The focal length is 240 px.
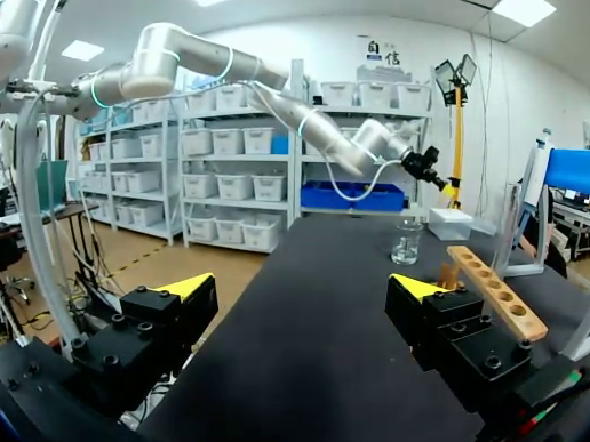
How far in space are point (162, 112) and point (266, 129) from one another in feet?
3.997

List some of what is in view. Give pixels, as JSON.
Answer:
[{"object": "beaker", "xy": [405, 240]}, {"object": "rack", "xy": [500, 295]}]

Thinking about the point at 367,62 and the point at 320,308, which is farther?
the point at 367,62

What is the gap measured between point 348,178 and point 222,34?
2374mm

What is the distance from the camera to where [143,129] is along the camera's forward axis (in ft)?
8.522

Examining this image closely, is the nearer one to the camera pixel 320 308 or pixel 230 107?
pixel 320 308

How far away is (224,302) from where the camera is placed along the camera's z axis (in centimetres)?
156.6

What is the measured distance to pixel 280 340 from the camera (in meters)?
0.279

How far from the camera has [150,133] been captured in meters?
2.586

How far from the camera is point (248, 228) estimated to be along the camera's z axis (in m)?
2.160

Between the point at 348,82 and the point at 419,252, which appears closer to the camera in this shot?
the point at 419,252

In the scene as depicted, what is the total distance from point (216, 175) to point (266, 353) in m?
2.111

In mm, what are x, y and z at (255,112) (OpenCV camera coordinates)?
(-354, -944, 1949)

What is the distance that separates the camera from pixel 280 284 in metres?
0.417

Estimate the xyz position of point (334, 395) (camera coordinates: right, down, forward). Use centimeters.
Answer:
(3.7, 17.7, 19.3)

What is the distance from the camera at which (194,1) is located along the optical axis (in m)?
1.567

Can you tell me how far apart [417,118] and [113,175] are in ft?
11.700

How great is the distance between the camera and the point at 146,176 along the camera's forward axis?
250.9 cm
